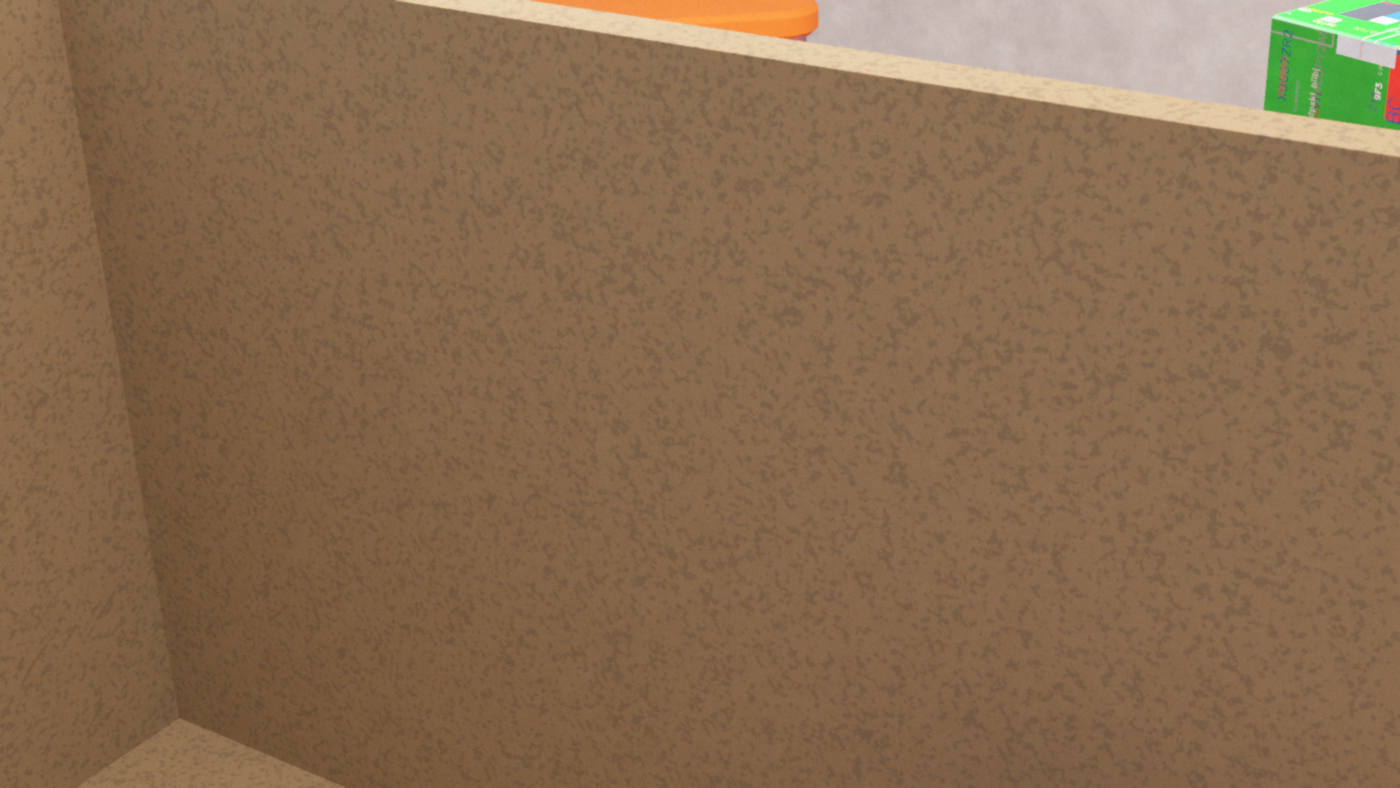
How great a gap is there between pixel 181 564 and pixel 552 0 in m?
1.619

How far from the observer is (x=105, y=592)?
1.773ft

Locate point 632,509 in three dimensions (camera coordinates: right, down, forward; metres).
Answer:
(-0.015, 0.025, 0.445)

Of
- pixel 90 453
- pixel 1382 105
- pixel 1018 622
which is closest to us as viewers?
pixel 1018 622

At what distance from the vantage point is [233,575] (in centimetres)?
53.5

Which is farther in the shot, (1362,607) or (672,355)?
(672,355)

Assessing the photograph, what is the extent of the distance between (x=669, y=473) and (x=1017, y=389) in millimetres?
88

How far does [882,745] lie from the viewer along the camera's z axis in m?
0.431

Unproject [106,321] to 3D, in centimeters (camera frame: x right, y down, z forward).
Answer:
(-15.0, -1.8, 52.0)

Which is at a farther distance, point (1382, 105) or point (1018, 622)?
point (1382, 105)

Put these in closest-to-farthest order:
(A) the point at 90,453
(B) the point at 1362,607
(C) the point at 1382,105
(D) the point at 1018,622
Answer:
(B) the point at 1362,607, (D) the point at 1018,622, (A) the point at 90,453, (C) the point at 1382,105

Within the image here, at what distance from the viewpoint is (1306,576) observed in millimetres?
359

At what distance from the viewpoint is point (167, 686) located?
0.568 meters

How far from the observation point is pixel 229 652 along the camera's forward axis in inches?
21.61

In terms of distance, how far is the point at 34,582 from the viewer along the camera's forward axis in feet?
1.703

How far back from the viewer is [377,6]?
0.430 meters

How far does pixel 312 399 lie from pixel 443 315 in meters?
0.054

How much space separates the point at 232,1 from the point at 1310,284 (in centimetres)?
24.4

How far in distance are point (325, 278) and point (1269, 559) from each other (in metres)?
0.223

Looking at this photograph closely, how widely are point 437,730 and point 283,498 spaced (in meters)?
0.069

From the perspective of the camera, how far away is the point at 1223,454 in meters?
0.359

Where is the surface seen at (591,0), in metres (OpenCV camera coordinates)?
(-0.111, -0.402, 2.097)
